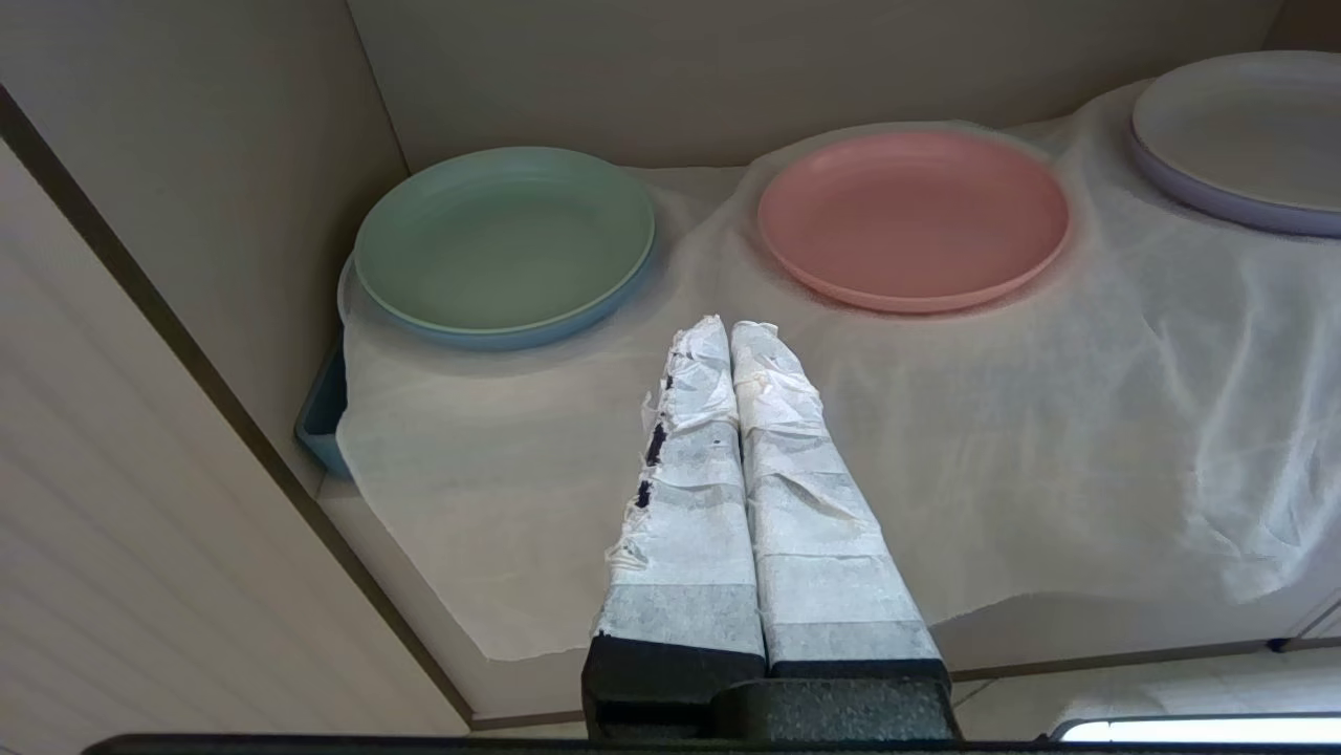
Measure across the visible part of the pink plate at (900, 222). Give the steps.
True span ≈ 19.9 cm
Endpoints: (760, 226), (1068, 218)
Span in pixels = √((1068 − 760)² + (226 − 218)²) = 308 px
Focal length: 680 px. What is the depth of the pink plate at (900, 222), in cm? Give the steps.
Distance from the camera = focal length × true span ÷ span in pixels = 680 × 19.9 ÷ 308 = 43.9 cm
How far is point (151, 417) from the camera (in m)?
0.334
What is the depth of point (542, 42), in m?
0.569
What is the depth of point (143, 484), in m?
0.367
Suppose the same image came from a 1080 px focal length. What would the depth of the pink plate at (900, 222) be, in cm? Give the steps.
Distance from the camera = focal length × true span ÷ span in pixels = 1080 × 19.9 ÷ 308 = 69.8 cm
